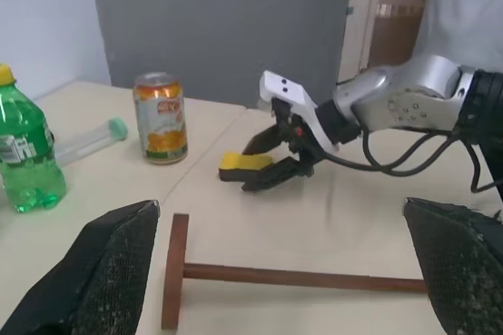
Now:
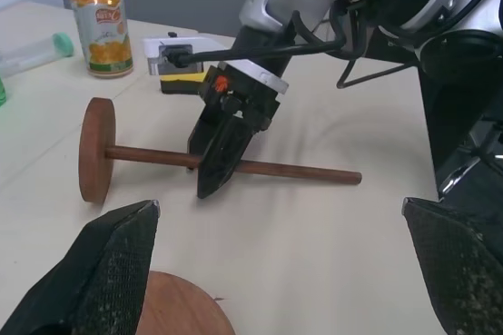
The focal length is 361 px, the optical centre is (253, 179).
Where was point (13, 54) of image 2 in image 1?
[71, 142]
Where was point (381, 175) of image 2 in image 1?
hidden
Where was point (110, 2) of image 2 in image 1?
[170, 93]
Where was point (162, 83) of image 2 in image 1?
[221, 170]
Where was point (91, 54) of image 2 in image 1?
[149, 142]
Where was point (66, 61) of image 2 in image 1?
[120, 145]
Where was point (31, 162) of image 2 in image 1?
hidden
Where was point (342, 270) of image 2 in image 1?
out of view
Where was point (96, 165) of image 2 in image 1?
[177, 292]
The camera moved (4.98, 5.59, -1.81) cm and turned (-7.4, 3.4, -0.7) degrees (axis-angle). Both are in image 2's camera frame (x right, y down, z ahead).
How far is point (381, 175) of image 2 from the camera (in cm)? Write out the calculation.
In image 1: hidden, so can't triangulate
Depth ≈ 36.3 cm
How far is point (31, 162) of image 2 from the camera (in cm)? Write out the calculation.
In image 1: hidden, so can't triangulate
Depth ≈ 34.5 cm
